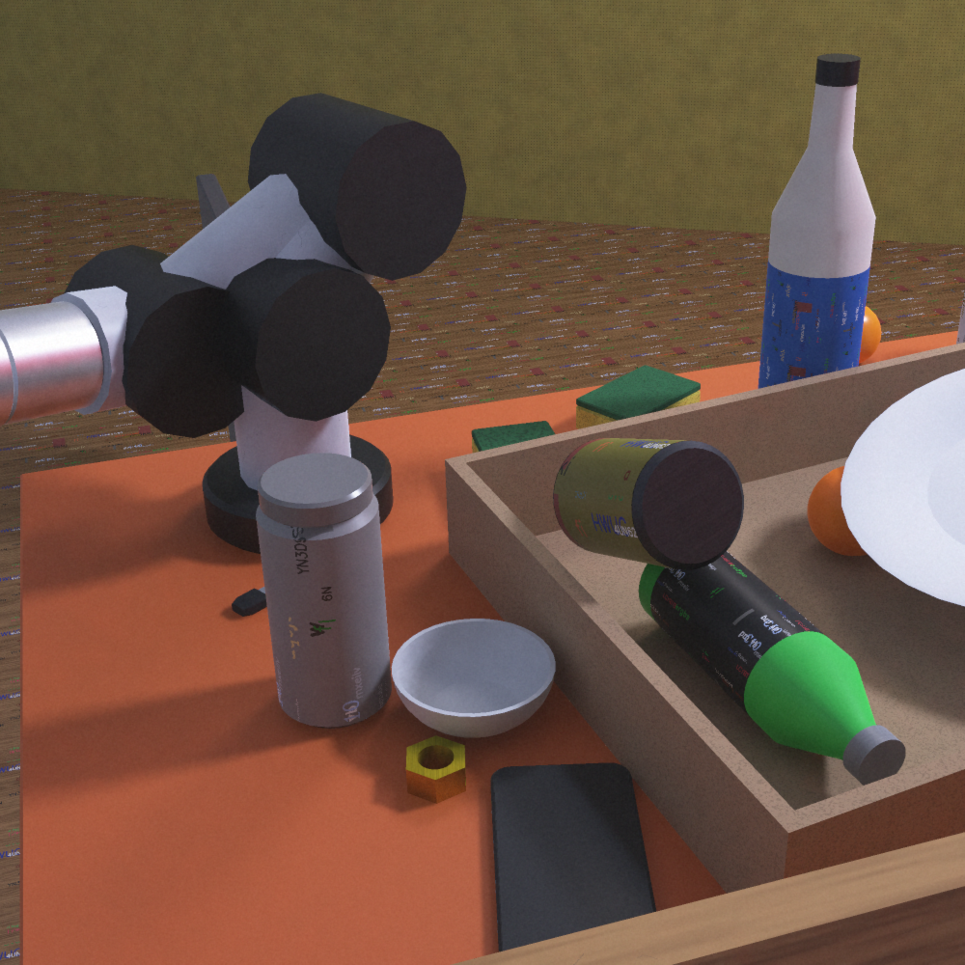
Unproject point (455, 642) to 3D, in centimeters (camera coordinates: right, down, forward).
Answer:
(-1.6, 9.8, 82.1)

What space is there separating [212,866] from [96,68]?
3.985m

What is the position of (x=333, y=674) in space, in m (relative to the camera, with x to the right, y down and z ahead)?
(-0.084, 0.108, 0.759)

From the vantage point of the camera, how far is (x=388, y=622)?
879 millimetres

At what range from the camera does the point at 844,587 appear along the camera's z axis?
0.897m

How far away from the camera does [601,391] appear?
1118mm

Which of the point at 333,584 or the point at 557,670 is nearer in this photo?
the point at 333,584

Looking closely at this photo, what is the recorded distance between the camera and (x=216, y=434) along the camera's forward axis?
2.828m

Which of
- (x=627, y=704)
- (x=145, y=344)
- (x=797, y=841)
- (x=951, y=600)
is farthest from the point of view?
(x=145, y=344)

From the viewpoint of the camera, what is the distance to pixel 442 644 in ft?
2.684

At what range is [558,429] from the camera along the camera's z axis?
1122 millimetres

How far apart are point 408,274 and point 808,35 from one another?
3.035 meters

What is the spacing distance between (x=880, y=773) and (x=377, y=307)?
0.446 metres

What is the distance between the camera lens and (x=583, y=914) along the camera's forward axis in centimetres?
64.4

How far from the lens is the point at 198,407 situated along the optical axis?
91.7cm

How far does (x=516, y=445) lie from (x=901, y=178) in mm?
3118

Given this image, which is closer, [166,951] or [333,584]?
[166,951]
